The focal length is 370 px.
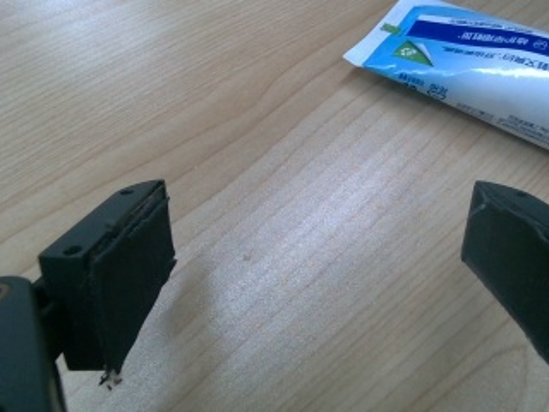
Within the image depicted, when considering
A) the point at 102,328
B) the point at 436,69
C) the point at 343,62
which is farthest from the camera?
the point at 343,62

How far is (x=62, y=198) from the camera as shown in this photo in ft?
0.436

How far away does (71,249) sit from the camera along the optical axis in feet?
0.229

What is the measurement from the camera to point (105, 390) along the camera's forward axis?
106mm

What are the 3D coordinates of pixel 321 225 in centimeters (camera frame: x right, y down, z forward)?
(1.6, 0.7, 12.6)

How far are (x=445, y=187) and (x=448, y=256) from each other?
0.086 feet

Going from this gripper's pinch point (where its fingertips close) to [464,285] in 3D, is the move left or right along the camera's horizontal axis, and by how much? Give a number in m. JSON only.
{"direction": "right", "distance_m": 0.044}

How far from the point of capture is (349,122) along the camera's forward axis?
0.475ft

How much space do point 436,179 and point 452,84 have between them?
0.035 meters

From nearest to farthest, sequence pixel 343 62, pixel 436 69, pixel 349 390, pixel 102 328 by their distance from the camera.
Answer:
1. pixel 102 328
2. pixel 349 390
3. pixel 436 69
4. pixel 343 62

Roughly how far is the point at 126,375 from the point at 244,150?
8.2 cm

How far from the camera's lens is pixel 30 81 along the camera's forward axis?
15.8 centimetres

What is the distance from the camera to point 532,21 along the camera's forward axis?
16.8cm

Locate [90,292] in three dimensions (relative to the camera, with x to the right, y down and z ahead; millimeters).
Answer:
(-33, 16, 68)

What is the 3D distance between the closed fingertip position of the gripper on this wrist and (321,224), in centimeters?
1.6

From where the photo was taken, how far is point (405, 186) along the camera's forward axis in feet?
0.431

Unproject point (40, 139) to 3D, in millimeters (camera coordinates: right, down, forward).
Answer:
(-88, -25, 145)

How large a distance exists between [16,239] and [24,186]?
20 mm

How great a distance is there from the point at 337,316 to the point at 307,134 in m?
0.068

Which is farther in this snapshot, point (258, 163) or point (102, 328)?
point (258, 163)

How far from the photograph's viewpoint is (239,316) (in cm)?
11.3

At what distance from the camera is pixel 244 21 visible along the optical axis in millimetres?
172

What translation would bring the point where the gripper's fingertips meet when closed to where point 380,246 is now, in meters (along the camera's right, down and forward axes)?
(0.019, 0.011, 0.011)

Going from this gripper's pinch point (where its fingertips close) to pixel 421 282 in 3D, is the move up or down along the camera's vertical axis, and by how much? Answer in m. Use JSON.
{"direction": "down", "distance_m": 0.022}

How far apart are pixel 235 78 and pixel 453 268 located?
11.2 centimetres

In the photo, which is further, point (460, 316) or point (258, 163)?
point (258, 163)

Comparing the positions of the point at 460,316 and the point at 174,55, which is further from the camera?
the point at 174,55
